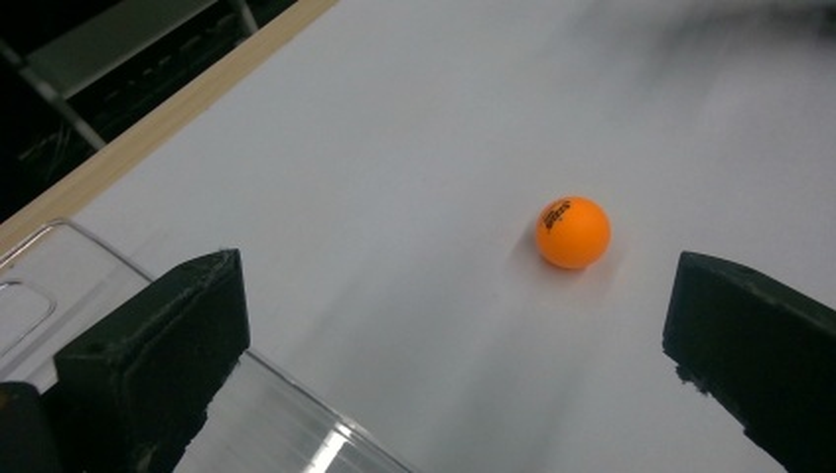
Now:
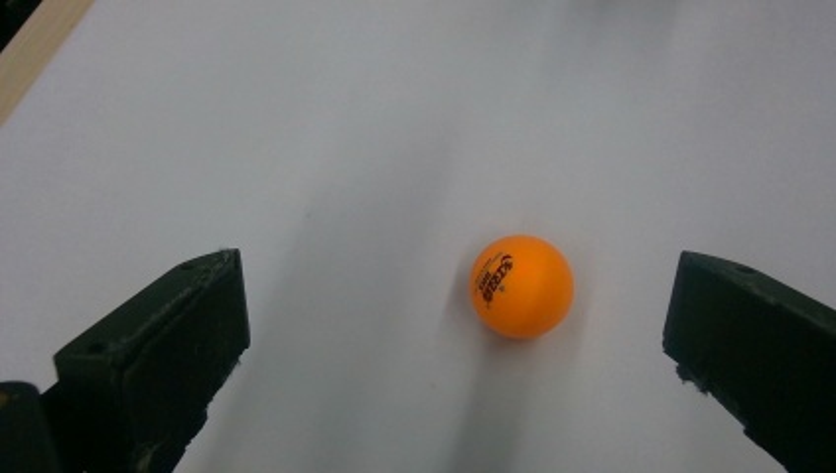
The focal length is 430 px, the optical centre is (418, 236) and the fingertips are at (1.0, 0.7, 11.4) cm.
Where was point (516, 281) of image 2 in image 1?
[570, 219]
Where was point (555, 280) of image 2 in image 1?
[597, 227]
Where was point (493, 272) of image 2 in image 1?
[556, 210]
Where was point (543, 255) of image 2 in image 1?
[591, 209]
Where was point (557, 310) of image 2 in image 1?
[595, 247]
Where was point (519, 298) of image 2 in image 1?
[571, 229]
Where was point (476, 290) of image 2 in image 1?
[541, 223]
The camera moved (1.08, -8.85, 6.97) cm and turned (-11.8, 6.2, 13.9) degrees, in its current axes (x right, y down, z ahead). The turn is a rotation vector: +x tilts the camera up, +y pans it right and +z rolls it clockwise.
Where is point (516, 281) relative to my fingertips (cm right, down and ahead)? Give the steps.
Match in image 1: (570, 219)
Lens distortion: small
Without the rotation = (570, 219) rotated by (11.8, -6.2, -13.9) degrees = (505, 100)
Parallax in y = 100 − 281 = -181 px
Pixels from centre = 100 − 236 = -136 px
Depth = (focal length × move down − pixels from centre × move ahead) / parallax = (430 × (-8.85) − (-136) × 6.97) / (-181) = (-3805.5 − (-947.92)) / (-181) = -2857.58 / (-181) = 15.8 cm
Right of the camera = (x − centre x) × depth / focal length = (516 − 418) × 15.8 / 430 = 3.6 cm
Down from the camera = (y − centre y) × depth / focal length = (281 − 236) × 15.8 / 430 = 1.7 cm
Offset = (right, down, depth) − fingertips = (3.6, 1.7, 15.8) − (1.0, 0.7, 11.4) = (2.6, 1.0, 4.4) cm
Between the fingers? no
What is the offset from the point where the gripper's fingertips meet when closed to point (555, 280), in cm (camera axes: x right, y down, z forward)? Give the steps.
Match in image 1: (597, 227)
Lens distortion: small
Without the rotation = (597, 227) rotated by (11.8, -6.2, -13.9) degrees = (532, 102)
Parallax in y = 102 − 280 = -178 px
Pixels from centre = 102 − 236 = -134 px
Depth = (focal length × move down − pixels from centre × move ahead) / parallax = (430 × (-8.85) − (-134) × 6.97) / (-178) = (-3805.5 − (-933.98)) / (-178) = -2871.52 / (-178) = 16.1 cm
Right of the camera = (x − centre x) × depth / focal length = (555 − 418) × 16.1 / 430 = 5.1 cm
Down from the camera = (y − centre y) × depth / focal length = (280 − 236) × 16.1 / 430 = 1.6 cm
Offset = (right, down, depth) − fingertips = (5.1, 1.6, 16.1) − (1.0, 0.7, 11.4) = (4.1, 0.9, 4.7) cm
Between the fingers? no
